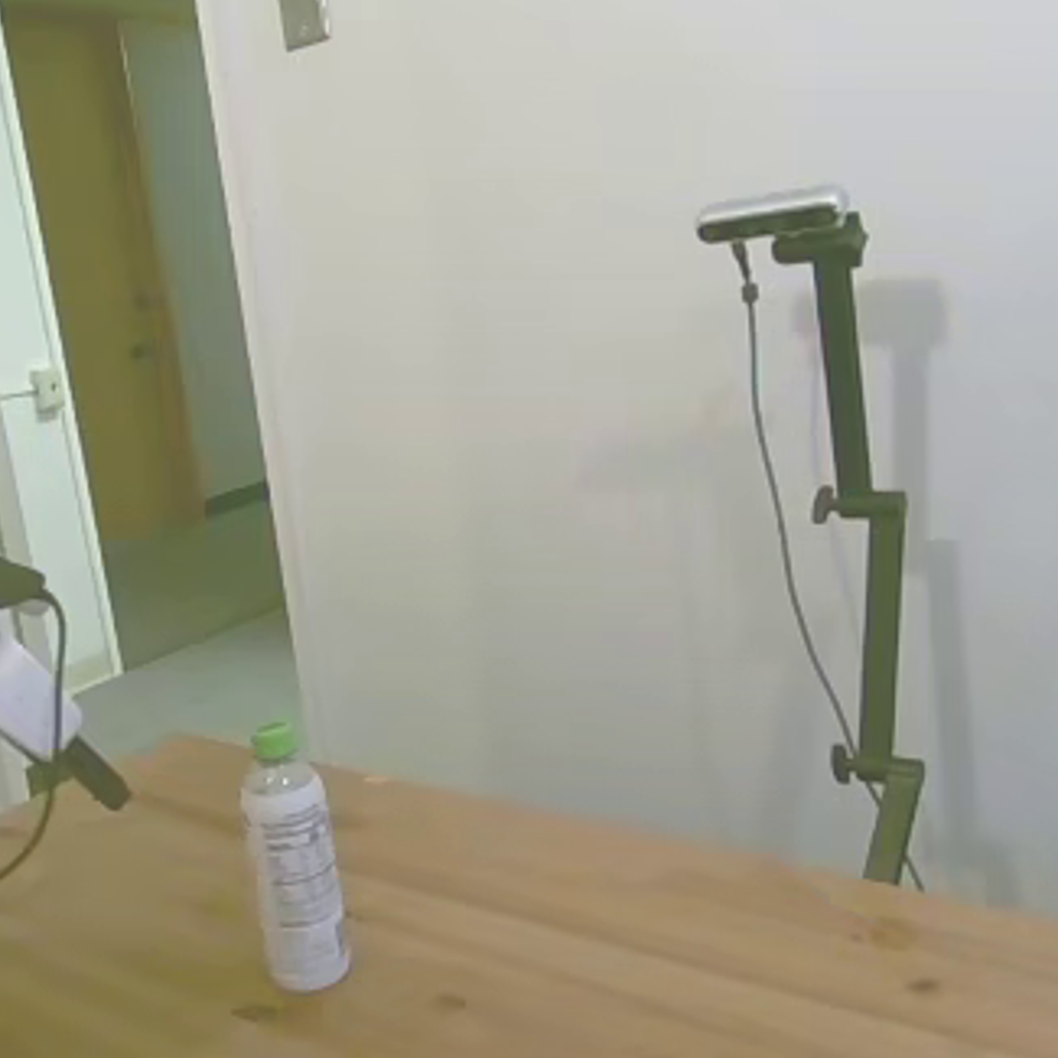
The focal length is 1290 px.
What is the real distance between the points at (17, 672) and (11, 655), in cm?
1.0
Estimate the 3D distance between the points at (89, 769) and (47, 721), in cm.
9.2
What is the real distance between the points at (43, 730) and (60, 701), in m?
0.02
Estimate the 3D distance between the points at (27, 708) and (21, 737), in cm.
1.8
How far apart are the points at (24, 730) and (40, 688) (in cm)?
2.6
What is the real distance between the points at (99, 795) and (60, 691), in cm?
12.0
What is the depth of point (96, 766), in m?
0.85
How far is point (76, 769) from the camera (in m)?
0.84
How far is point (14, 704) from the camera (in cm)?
75.0
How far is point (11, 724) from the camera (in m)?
0.75
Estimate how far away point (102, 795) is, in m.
0.86
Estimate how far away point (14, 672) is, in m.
0.75
